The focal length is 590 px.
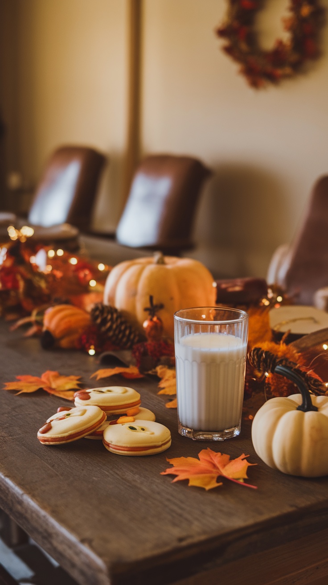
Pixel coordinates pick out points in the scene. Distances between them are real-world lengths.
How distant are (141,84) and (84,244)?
2.12 m

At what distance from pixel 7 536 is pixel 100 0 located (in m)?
3.64

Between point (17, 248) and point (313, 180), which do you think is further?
point (313, 180)

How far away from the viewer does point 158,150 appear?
3791 millimetres

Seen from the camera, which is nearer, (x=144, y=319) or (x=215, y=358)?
(x=215, y=358)

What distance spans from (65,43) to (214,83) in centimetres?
182

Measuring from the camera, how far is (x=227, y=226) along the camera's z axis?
3344 mm

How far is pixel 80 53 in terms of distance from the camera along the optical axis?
172 inches

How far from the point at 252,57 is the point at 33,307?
210 centimetres

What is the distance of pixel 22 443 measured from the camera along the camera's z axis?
0.71 m

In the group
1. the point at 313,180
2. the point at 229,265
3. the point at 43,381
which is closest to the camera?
the point at 43,381

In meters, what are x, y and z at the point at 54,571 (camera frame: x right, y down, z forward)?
(-0.28, 0.70, 1.48)

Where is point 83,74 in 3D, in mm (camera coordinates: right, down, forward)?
(-597, -1620, 4359)

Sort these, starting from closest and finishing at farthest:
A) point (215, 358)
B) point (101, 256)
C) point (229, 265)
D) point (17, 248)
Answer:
1. point (215, 358)
2. point (17, 248)
3. point (101, 256)
4. point (229, 265)

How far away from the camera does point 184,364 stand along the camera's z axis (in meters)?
0.74

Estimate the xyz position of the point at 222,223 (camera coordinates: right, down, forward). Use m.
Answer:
(0.33, -0.40, 3.37)

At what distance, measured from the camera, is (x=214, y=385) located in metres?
0.72

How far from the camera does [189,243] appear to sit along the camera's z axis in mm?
2873

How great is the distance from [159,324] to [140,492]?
1.56ft

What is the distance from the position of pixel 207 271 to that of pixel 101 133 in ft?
10.8

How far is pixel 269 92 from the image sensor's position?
295 centimetres

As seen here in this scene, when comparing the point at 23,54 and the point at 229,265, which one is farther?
the point at 23,54

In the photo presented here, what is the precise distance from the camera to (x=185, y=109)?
3.52m
